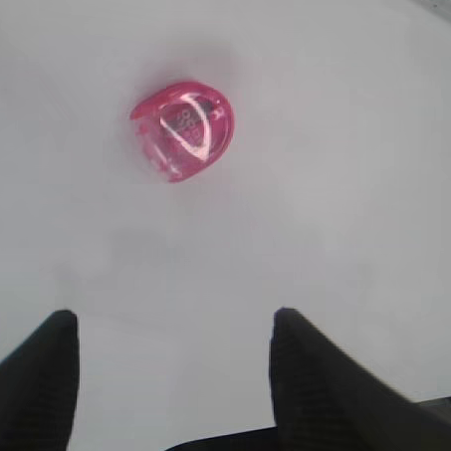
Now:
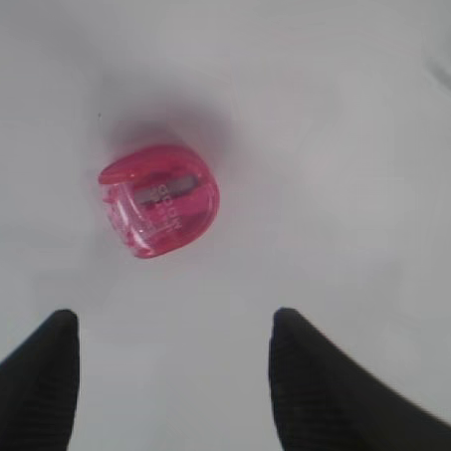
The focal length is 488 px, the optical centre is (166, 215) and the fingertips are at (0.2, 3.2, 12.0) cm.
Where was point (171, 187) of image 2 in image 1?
[193, 112]
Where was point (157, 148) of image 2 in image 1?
[177, 84]
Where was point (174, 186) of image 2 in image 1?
[196, 112]
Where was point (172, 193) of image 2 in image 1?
[195, 118]
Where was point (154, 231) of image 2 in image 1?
[182, 156]
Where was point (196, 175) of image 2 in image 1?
[213, 101]
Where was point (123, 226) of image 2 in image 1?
[155, 154]
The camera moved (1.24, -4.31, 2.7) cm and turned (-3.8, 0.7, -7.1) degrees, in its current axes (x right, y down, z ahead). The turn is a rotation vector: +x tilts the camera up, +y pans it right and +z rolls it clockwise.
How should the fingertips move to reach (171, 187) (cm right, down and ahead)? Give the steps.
Same point in image 1: (193, 112)
Lens distortion: small
Corrected for the turn = (193, 112) rotated by (3.8, -0.7, 7.1) degrees = (202, 82)
Disparity in y = 82 - 187 = -105 px
Pixels from centre = 82 - 215 = -133 px
Depth = (focal length * move down - pixels from centre * move ahead) / disparity = (488 * (-4.31) - (-133) * 2.7) / (-105) = (-2103.28 - (-359.1)) / (-105) = -1744.18 / (-105) = 16.6 cm
Right of the camera = (x - centre x) * depth / focal length = (171 - 166) * 16.6 / 488 = 0.2 cm
Down from the camera = (y - centre y) * depth / focal length = (187 - 215) * 16.6 / 488 = -1.0 cm
Offset = (right, down, depth) - fingertips = (0.2, -1.0, 16.6) - (0.2, 3.2, 12.0) = (0.0, -4.2, 4.6) cm
Between the fingers? no
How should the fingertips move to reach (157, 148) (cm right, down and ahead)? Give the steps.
Same point in image 1: (177, 84)
Lens distortion: small
Corrected for the turn = (177, 84) rotated by (3.8, -0.7, 7.1) degrees = (190, 51)
Disparity in y = 51 - 148 = -97 px
Pixels from centre = 51 - 215 = -164 px
Depth = (focal length * move down - pixels from centre * move ahead) / disparity = (488 * (-4.31) - (-164) * 2.7) / (-97) = (-2103.28 - (-442.8)) / (-97) = -1660.48 / (-97) = 17.1 cm
Right of the camera = (x - centre x) * depth / focal length = (157 - 166) * 17.1 / 488 = -0.3 cm
Down from the camera = (y - centre y) * depth / focal length = (148 - 215) * 17.1 / 488 = -2.3 cm
Offset = (right, down, depth) - fingertips = (-0.3, -2.3, 17.1) - (0.2, 3.2, 12.0) = (-0.5, -5.5, 5.1) cm
Between the fingers? no
